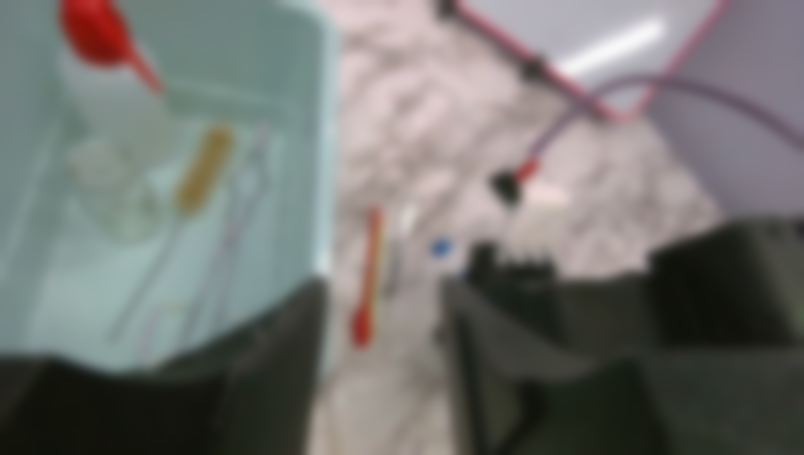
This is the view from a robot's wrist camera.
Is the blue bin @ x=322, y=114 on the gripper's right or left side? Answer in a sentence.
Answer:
With the gripper as reference, the blue bin @ x=322, y=114 sits to the left.
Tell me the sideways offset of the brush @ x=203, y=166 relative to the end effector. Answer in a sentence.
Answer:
The sideways correction needed to align the end effector with the brush @ x=203, y=166 is 170 mm to the left.
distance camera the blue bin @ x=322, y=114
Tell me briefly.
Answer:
The depth at the blue bin @ x=322, y=114 is 274 mm.
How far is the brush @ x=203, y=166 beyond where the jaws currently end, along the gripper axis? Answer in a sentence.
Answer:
The approach-axis offset between the TCP and the brush @ x=203, y=166 is 198 mm.
